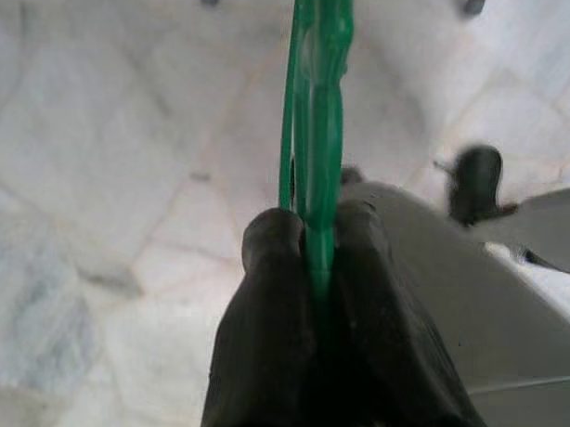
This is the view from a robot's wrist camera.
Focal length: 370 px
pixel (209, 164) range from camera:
601 millimetres
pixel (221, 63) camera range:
574 millimetres
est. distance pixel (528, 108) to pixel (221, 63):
480 millimetres
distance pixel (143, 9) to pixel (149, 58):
71 millimetres
